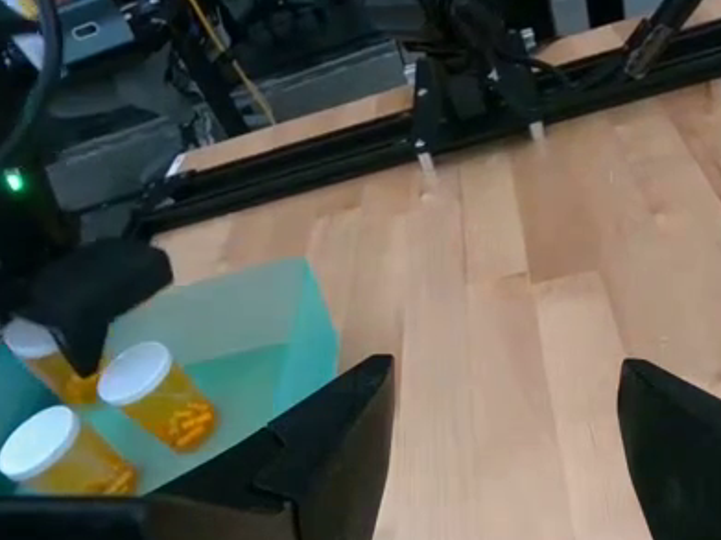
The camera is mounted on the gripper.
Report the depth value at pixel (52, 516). 1.5 inches
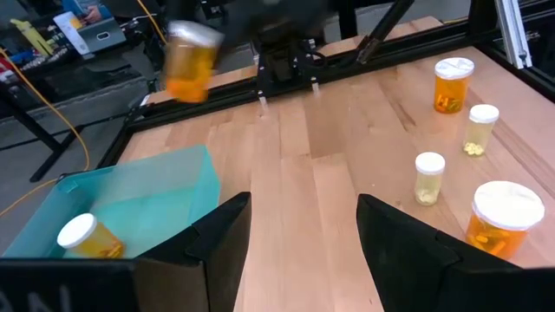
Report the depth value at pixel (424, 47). 20.7 inches
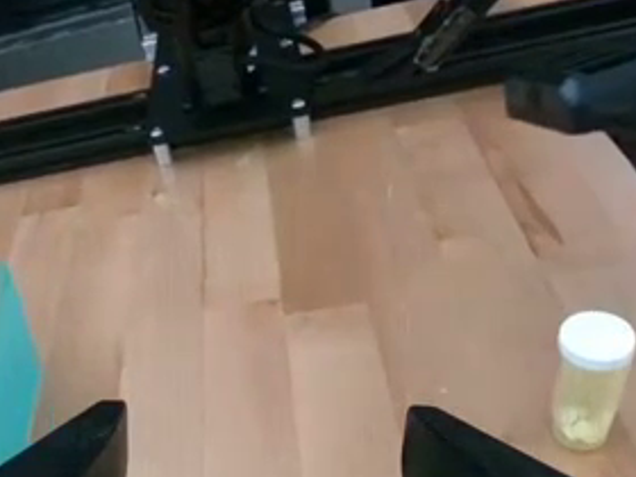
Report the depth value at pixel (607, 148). 19.8 inches
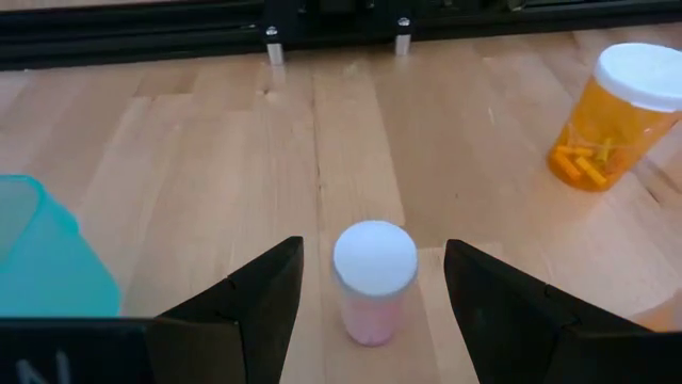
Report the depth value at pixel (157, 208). 7.9 inches
